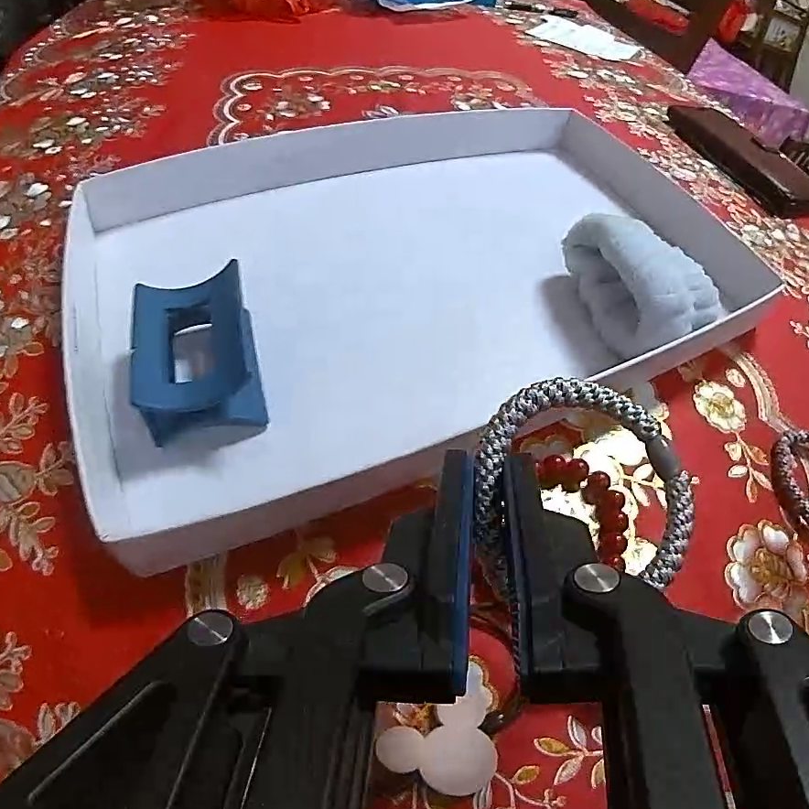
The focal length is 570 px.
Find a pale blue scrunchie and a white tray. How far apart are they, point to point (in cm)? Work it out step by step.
Pale blue scrunchie: pixel (645, 294), depth ~ 23.6 cm
White tray: pixel (406, 285), depth ~ 27.0 cm
Gap in the image plane ~ 10.7 cm
Depth gap = 27.0 - 23.6 = 3.4 cm
Straight-line distance = sqrt(gap in the image plane**2 + depth gap**2) = sqrt(10.7**2 + 3.4**2) = 11.2 cm
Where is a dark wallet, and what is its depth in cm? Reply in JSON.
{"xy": [782, 190], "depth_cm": 42.0}
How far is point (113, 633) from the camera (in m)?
0.135
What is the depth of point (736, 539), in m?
0.206
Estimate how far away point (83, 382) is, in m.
0.172
